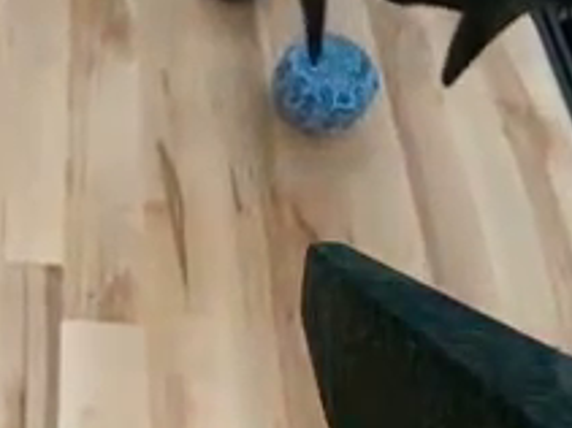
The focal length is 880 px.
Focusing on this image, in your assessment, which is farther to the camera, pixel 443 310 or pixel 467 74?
pixel 467 74

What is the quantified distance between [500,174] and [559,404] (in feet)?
1.871

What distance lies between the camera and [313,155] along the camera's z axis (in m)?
0.582

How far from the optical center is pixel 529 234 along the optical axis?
2.008ft

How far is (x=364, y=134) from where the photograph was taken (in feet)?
1.992

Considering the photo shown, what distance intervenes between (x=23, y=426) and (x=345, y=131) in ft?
0.956

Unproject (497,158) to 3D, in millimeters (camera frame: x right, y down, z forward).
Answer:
(136, -39, 640)

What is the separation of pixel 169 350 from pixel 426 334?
1.315 ft

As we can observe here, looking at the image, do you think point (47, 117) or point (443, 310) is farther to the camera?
point (47, 117)

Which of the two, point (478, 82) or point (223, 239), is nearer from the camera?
point (223, 239)

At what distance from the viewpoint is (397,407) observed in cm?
9.1

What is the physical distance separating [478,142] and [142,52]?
23.6 centimetres

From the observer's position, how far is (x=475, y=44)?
495 mm

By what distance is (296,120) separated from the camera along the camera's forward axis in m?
0.576

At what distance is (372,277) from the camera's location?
0.327ft

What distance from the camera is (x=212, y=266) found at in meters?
0.511

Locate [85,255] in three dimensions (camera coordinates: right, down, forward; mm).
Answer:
(-111, 24, 483)

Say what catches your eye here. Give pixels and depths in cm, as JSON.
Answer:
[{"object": "ball", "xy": [323, 79], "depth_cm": 56.1}]
